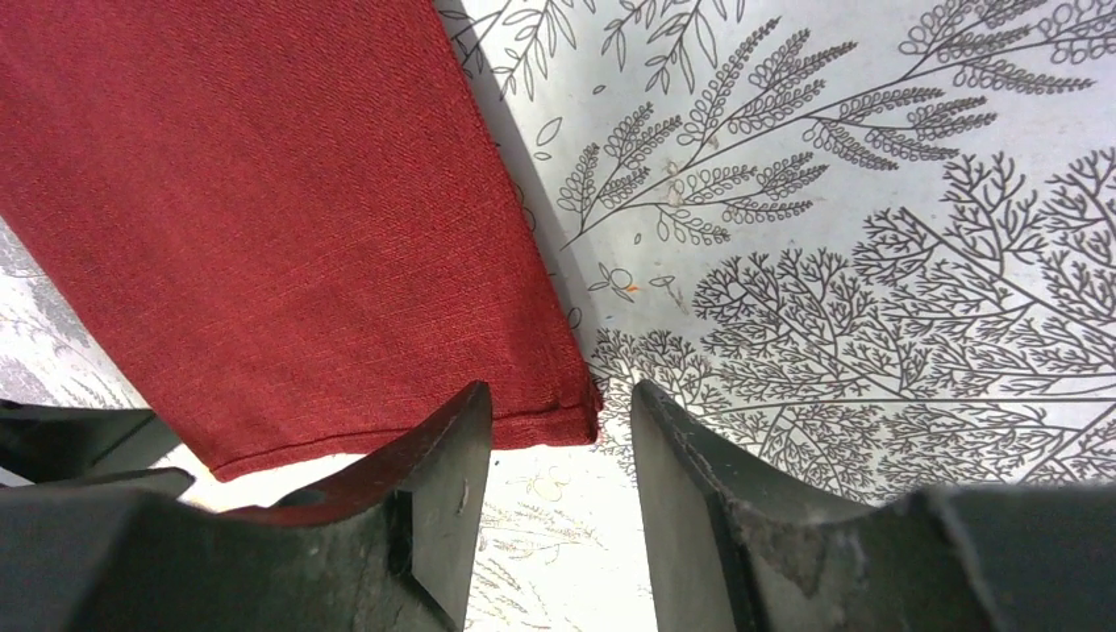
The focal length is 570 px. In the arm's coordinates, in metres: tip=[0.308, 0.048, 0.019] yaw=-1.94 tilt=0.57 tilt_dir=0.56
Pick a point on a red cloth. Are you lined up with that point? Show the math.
Red cloth: pixel (261, 211)
Spot straight below the gripper: (582, 365)
Error right in the image ≈ -0.122 m
Error up in the image ≈ 0.027 m
Image right, in the arm's axes = (cos(yaw), sin(yaw)) = (cos(-1.94), sin(-1.94)) = (-0.361, -0.933)
Image up, in the arm's axes = (-sin(yaw), cos(yaw)) = (0.933, -0.361)
Move = error right × image right + error up × image up = -0.122 × (-0.361, -0.933) + 0.027 × (0.933, -0.361) = (0.069, 0.104) m
Goal = tip + move = (0.308, 0.048) + (0.069, 0.104) = (0.377, 0.152) m
Length of the move = √(0.069² + 0.104²) = 0.125 m
Lined up (within 0.02 m)? 0.125 ≥ 0.02, so no
